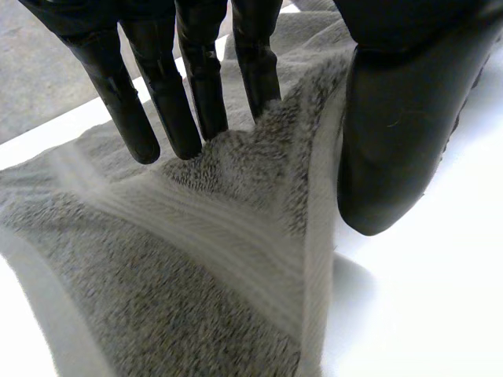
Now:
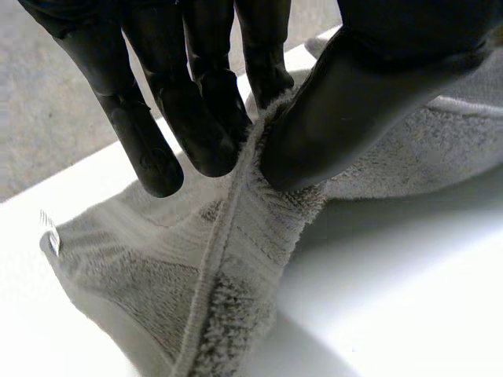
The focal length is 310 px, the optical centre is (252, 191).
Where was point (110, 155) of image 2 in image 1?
[72, 120]
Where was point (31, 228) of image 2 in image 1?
out of view
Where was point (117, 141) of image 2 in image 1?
[81, 106]
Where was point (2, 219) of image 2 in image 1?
out of view
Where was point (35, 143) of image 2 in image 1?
out of view
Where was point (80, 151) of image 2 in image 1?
[38, 116]
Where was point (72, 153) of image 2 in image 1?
[28, 118]
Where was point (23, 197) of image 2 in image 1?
out of view
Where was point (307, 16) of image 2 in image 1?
out of view
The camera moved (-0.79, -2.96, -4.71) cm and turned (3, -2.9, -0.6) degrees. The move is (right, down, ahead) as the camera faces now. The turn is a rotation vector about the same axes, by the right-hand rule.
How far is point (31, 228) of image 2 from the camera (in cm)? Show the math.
In image 1: out of view, so can't triangulate
Depth by eye ≈ 44.5 cm
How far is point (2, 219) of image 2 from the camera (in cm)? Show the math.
In image 1: out of view, so can't triangulate
Depth by eye ≈ 50.5 cm
